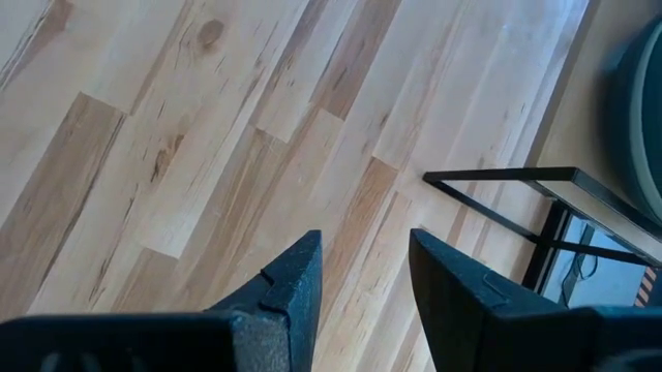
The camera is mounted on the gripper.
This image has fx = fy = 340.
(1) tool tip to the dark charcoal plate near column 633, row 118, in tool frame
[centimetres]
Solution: 20.0 centimetres right / 1.8 centimetres up / 14.3 centimetres forward
